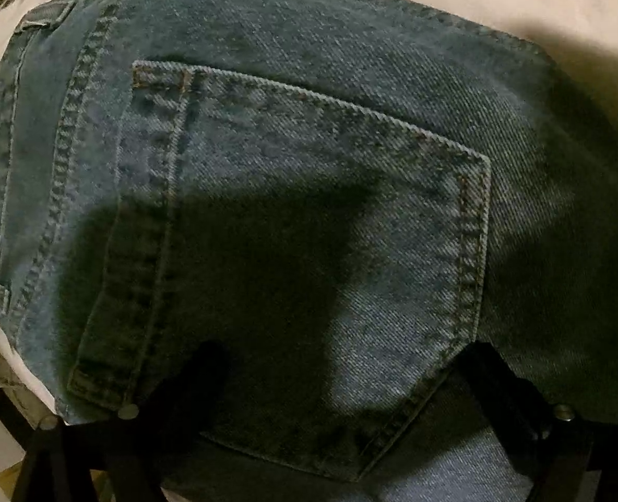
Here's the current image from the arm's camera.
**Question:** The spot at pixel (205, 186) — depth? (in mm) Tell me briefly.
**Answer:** The depth of the spot at pixel (205, 186) is 102 mm.

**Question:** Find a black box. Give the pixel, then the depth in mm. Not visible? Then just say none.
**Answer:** none

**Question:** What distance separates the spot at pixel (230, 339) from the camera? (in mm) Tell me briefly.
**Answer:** The camera sees the spot at pixel (230, 339) at a depth of 108 mm.

